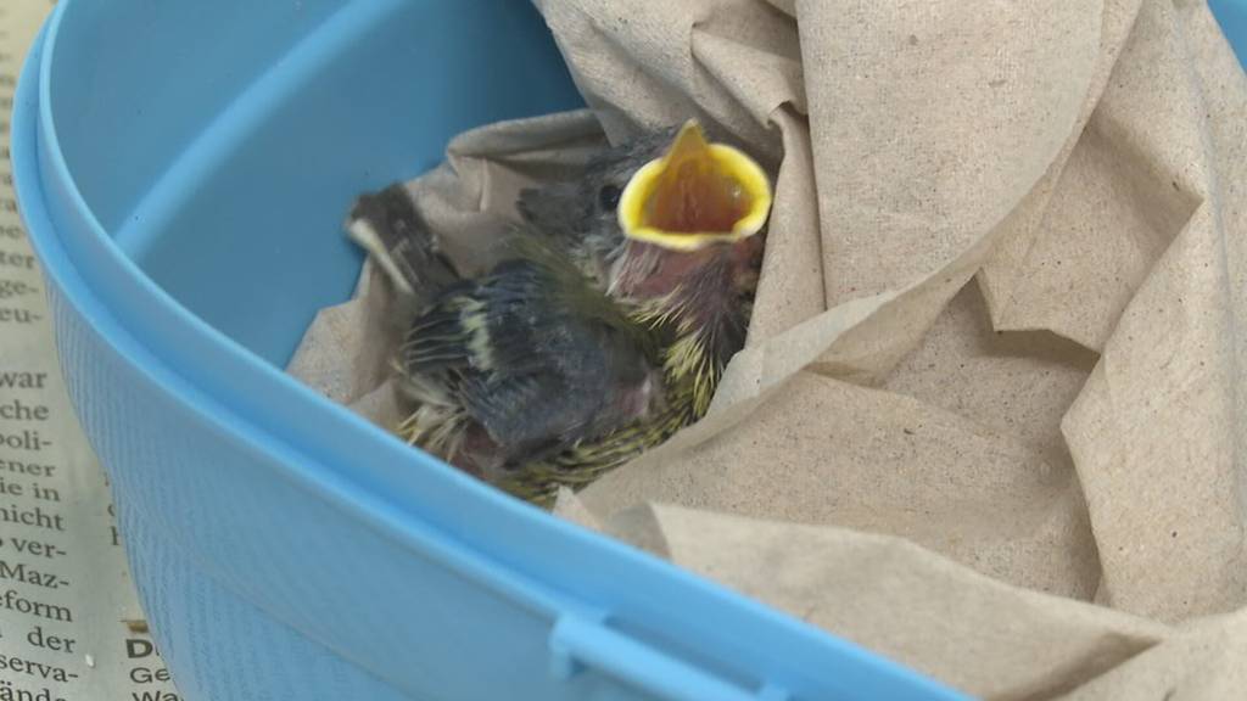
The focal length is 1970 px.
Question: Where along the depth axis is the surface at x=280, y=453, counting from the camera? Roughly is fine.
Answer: About 20 centimeters

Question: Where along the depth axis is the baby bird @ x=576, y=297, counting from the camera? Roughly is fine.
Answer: About 28 centimeters

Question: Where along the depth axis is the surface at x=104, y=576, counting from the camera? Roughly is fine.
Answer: About 32 centimeters

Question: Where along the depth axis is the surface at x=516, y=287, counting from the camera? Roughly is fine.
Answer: About 28 centimeters

